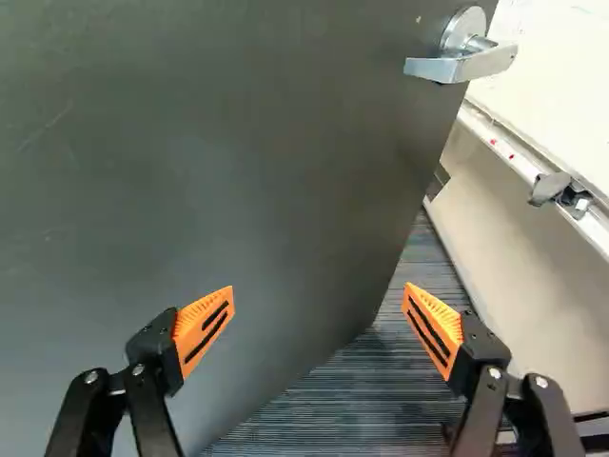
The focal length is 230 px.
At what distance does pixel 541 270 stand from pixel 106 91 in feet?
3.928

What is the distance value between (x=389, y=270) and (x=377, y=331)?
436 millimetres

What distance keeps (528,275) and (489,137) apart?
54.4cm

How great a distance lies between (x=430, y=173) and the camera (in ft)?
1.588

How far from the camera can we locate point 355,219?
1.394ft

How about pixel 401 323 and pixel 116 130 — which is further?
pixel 401 323

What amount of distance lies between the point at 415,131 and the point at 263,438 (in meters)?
1.014

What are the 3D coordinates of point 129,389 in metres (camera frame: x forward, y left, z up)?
(0.095, 0.077, -0.065)

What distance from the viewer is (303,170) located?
0.940 ft

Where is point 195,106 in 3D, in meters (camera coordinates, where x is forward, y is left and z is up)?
(0.182, 0.093, 0.106)

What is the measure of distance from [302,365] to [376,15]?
87.4 cm

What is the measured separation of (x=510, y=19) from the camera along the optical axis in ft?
2.442

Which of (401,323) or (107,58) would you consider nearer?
(107,58)

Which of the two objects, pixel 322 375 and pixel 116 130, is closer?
pixel 116 130

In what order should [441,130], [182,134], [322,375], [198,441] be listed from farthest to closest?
1. [322,375]
2. [198,441]
3. [441,130]
4. [182,134]

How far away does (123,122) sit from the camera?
0.163 metres

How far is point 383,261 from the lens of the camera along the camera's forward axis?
0.634m

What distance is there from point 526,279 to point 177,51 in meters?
1.203

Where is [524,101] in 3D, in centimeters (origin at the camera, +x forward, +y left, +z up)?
(72.2, -69.8, 44.5)

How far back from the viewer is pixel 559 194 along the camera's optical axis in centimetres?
57.4

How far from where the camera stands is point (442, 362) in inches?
5.07

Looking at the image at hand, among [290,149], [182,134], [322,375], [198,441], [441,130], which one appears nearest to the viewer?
[182,134]

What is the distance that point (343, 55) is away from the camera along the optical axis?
227mm
